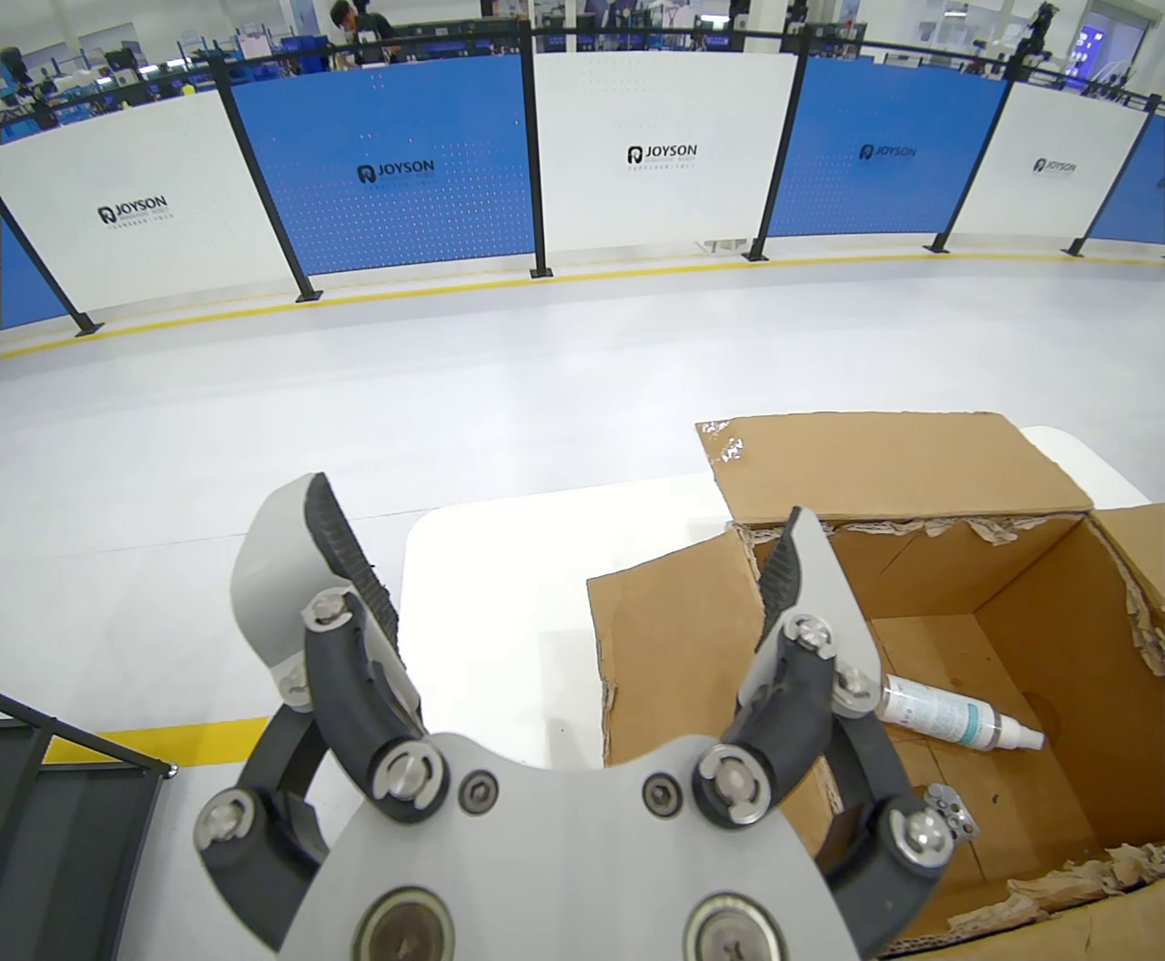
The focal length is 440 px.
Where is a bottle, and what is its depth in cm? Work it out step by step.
Position in the image: (955, 713)
Opposite edges: (956, 744), (969, 697)
Span in the image = √((969 − 956)² + (744 − 697)²) = 49 px
Real span ≈ 3.8 cm
Depth = focal length × real span / span in the image = 440 × 3.8 / 49 = 34.1 cm
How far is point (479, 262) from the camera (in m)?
2.656
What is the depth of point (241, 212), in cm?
222.8
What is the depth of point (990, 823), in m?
0.300
